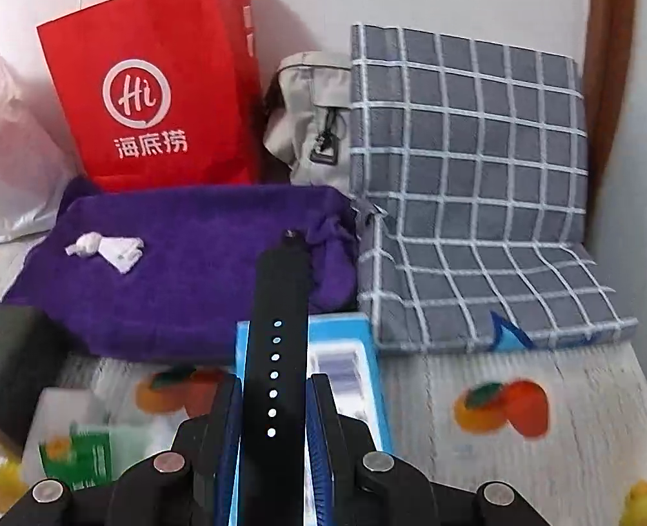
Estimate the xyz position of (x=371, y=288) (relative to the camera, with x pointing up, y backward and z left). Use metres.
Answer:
(-0.020, -0.316, -0.039)

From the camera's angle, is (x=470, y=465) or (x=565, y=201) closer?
(x=470, y=465)

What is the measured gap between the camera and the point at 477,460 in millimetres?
240

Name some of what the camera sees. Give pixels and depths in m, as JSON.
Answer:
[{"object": "grey backpack", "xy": [310, 117], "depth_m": 0.424}, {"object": "small knotted white cloth", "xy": [108, 248], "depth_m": 0.394}, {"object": "purple towel", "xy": [188, 271], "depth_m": 0.382}, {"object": "black watch strap", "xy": [273, 335], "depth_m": 0.121}, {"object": "tissue pack", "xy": [78, 446], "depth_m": 0.194}, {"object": "grey checked cushion", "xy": [471, 182], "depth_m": 0.371}]

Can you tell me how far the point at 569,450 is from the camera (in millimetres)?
238

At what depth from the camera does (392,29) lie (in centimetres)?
33.4

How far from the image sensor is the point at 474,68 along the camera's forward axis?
0.347m

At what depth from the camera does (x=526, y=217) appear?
381 mm

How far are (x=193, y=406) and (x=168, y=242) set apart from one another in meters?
0.204

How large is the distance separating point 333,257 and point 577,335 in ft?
0.759

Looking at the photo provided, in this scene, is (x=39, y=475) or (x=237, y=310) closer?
(x=39, y=475)

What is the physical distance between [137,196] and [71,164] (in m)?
0.133

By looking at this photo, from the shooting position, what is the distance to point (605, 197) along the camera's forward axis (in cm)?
50.1

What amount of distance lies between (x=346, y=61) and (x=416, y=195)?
0.515 feet

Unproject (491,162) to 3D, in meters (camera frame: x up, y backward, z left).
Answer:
(0.101, -0.367, -0.171)

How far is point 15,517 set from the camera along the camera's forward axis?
0.043 metres

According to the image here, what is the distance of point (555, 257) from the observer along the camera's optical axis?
37.2cm

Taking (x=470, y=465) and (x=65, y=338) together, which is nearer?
(x=470, y=465)
